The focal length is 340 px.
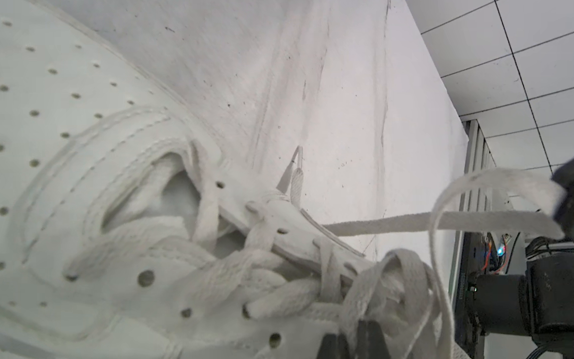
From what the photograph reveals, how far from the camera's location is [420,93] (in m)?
0.39

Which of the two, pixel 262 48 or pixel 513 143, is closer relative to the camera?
pixel 262 48

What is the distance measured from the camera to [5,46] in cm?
9.4

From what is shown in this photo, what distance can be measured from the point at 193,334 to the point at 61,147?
55 mm

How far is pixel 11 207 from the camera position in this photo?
0.09 meters

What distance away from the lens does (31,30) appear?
9.8 centimetres

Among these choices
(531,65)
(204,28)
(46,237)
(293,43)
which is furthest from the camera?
(531,65)

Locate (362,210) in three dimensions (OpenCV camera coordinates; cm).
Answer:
(6.5, 2.3, 27.5)

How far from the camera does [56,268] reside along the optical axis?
0.09 meters

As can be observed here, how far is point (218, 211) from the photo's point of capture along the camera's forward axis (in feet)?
0.35

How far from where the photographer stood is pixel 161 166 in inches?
4.05

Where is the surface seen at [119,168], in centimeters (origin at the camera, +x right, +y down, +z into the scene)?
(-4.3, -0.3, 9.5)

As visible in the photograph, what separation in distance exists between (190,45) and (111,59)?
0.272ft

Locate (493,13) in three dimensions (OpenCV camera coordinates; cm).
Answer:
(29.1, -21.9, 42.3)

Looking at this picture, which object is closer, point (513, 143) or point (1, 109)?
point (1, 109)

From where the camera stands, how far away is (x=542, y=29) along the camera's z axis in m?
0.41

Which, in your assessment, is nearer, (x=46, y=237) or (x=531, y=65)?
(x=46, y=237)

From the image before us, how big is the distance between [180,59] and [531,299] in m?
0.40

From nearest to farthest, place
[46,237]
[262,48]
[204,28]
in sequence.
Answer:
[46,237] → [204,28] → [262,48]

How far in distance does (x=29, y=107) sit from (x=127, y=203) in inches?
1.23

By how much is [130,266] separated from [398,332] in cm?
7.1

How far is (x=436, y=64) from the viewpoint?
1.686ft

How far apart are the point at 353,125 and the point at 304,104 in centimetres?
6.2
